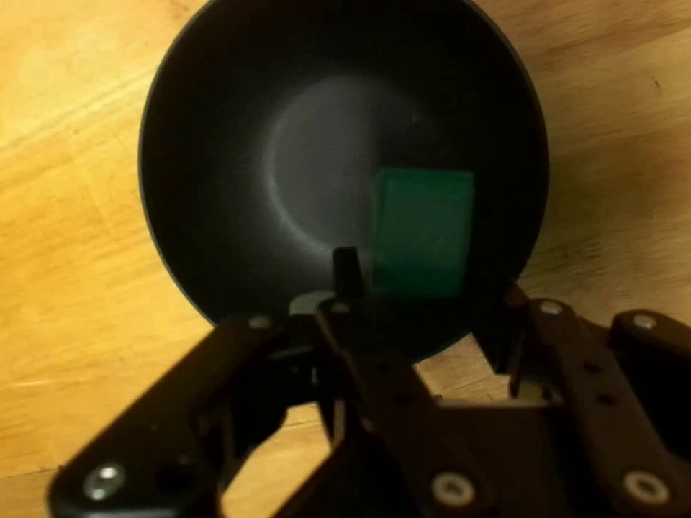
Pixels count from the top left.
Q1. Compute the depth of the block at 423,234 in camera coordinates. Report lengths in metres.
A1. 0.160 metres

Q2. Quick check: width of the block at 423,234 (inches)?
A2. 1.2 inches

